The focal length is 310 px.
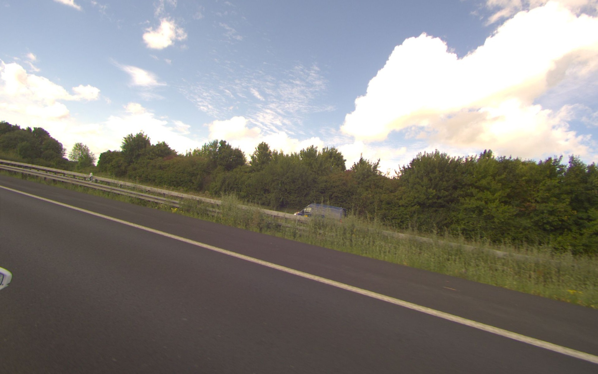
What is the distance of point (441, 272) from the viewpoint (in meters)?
8.78

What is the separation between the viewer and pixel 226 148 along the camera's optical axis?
5390 cm

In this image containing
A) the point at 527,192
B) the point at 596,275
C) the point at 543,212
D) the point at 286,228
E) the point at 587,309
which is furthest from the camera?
the point at 527,192

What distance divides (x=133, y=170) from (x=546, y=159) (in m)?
64.9

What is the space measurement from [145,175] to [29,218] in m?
53.4

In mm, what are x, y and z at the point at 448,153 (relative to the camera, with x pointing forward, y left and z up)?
(40274, -19353, 5296)

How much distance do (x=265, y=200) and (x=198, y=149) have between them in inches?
1137

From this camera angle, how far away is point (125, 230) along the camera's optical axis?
8.03 metres

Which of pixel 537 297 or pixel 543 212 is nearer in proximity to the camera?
pixel 537 297

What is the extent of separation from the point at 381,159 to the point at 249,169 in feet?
69.4

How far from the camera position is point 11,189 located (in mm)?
14479

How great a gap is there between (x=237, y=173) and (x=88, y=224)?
44.4m

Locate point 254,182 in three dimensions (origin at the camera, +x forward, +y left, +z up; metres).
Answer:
(47.46, 7.08, 1.97)

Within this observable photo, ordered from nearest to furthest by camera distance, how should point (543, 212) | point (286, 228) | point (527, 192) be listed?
point (286, 228), point (543, 212), point (527, 192)

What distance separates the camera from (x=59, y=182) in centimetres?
2257

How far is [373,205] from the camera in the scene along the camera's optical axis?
41.2m

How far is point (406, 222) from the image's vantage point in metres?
38.6

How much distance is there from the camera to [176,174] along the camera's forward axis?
5378 cm

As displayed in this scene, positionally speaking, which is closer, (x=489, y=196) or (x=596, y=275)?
(x=596, y=275)

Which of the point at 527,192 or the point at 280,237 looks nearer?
the point at 280,237

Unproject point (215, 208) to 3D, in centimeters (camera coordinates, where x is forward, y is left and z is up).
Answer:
(1429, 394, -61)

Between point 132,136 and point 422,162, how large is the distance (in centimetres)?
5637

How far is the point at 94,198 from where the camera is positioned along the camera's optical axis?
15.6m
